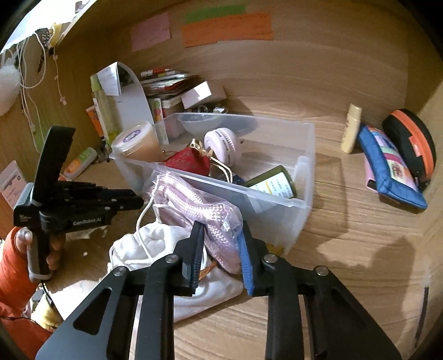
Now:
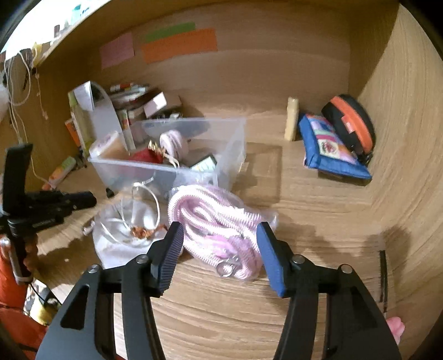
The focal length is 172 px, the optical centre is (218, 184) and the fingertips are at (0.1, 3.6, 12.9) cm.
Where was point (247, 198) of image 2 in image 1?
[315, 224]
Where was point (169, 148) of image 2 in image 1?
[219, 150]
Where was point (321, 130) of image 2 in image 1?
[387, 148]
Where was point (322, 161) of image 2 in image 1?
[392, 187]
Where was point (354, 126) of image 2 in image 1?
[421, 149]
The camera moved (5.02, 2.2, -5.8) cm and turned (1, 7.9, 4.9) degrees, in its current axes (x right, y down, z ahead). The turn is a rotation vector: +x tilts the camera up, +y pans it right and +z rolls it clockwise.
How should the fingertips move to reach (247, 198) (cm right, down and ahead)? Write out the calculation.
Match in image 1: (315, 224)
Lens distortion: too large to triangulate
Estimated depth ≈ 24.8 cm
Right of the camera = (x − centre x) × depth / focal length = (247 − 218) × 24.8 / 172 = 4.2 cm
Down from the camera = (y − centre y) × depth / focal length = (198 − 184) × 24.8 / 172 = 2.0 cm
From the fingertips = (right, down, depth) − fingertips = (4.2, 2.0, 24.8) − (0.1, 3.6, 12.9) = (4.1, -1.6, 11.9) cm
Between the fingers? no
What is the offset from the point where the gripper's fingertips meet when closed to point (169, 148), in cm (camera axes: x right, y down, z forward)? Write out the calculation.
Match in image 1: (219, 150)
Lens distortion: too large to triangulate
Estimated depth ≈ 28.3 cm
Right of the camera ≈ -8.4 cm
Down from the camera ≈ -6.2 cm
From the fingertips = (right, down, depth) − fingertips = (-8.4, -6.2, 28.3) − (0.1, 3.6, 12.9) = (-8.5, -9.8, 15.4) cm
Between the fingers? no
